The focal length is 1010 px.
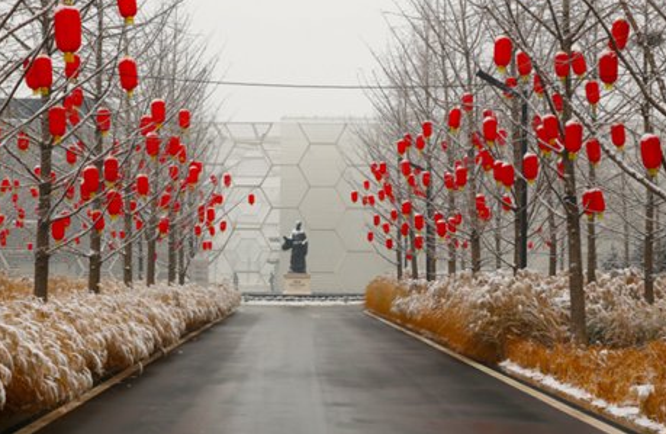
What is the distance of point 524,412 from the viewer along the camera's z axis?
33.0 feet

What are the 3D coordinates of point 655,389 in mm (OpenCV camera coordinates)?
(2876, 1540, 9230)

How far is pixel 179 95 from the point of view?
23271 millimetres

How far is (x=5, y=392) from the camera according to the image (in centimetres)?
841

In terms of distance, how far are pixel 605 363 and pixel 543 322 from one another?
127 inches

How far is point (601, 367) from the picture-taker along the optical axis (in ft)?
37.2

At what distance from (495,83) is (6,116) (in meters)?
8.88

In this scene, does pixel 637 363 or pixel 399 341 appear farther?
pixel 399 341

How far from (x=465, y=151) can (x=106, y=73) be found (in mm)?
8956

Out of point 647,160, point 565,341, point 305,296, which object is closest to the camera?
point 647,160

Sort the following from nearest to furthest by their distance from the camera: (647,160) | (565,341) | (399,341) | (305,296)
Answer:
(647,160)
(565,341)
(399,341)
(305,296)

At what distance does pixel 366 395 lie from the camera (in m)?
11.4

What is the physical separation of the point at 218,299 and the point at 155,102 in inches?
663

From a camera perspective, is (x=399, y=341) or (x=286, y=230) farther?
(x=286, y=230)

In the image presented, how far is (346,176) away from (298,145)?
3615 mm

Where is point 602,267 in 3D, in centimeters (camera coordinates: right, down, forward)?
(1218, 228, 4631)

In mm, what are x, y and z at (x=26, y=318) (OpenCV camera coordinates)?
(-3201, 1064, 10442)

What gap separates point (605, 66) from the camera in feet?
32.6

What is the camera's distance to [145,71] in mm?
21792

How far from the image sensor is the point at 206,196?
31.4m

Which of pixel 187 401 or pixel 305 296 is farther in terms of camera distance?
pixel 305 296

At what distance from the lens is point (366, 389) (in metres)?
12.0

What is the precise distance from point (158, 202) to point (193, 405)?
13032 mm
